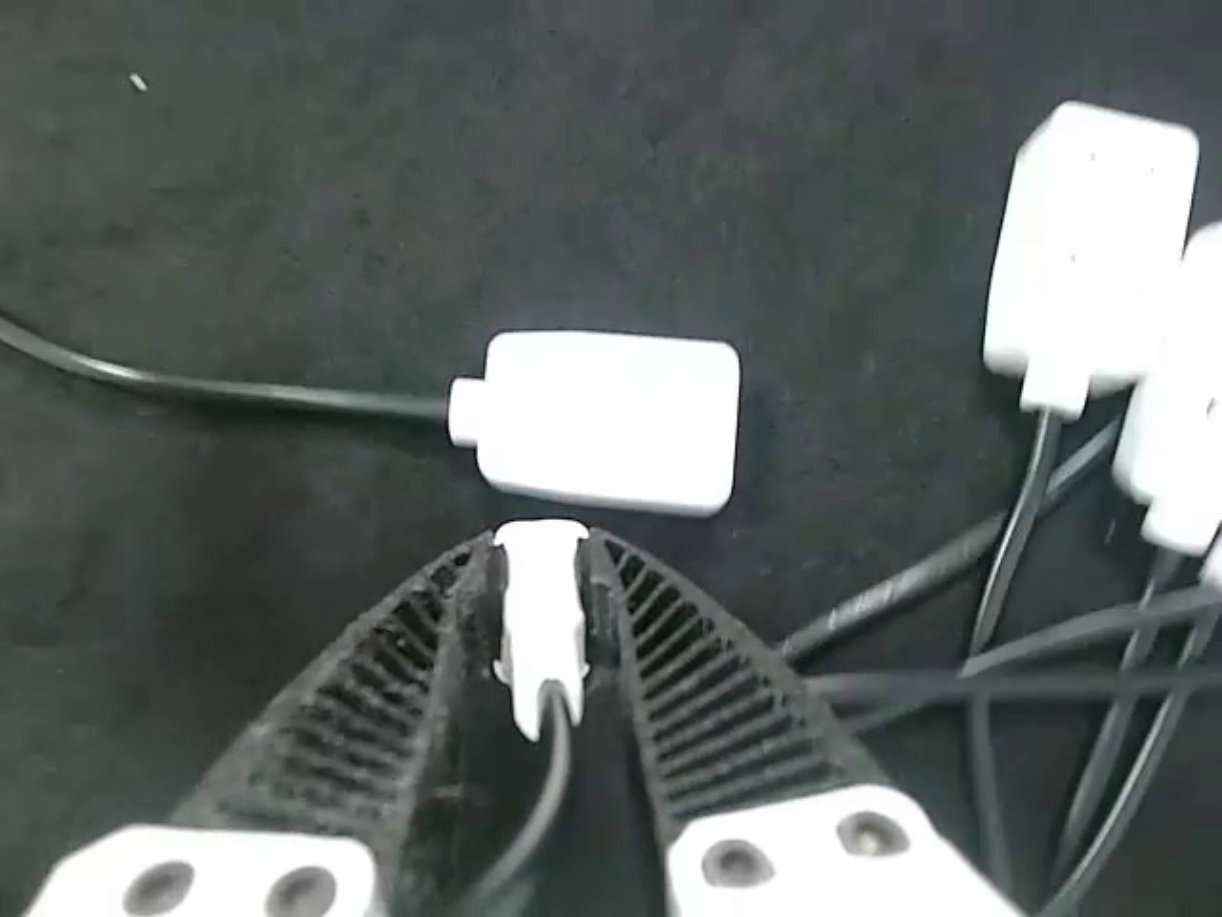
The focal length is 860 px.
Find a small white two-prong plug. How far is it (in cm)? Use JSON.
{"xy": [539, 619], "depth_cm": 12.4}
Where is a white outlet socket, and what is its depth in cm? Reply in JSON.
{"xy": [606, 423], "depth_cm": 16.9}
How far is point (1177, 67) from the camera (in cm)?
19.9
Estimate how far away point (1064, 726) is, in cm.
17.4
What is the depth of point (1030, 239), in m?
0.180
